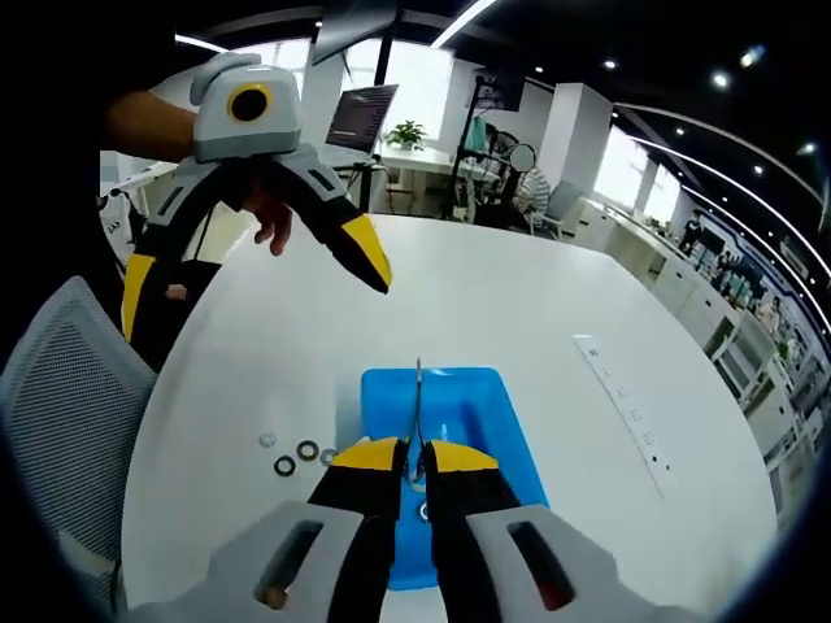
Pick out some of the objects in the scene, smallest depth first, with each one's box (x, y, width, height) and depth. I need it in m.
blue plastic tray: [361, 369, 187, 222], 0.253 m
computer monitor: [326, 84, 73, 70], 0.664 m
gray mesh chair: [531, 180, 52, 59], 1.954 m
green potted plant: [386, 121, 40, 30], 2.526 m

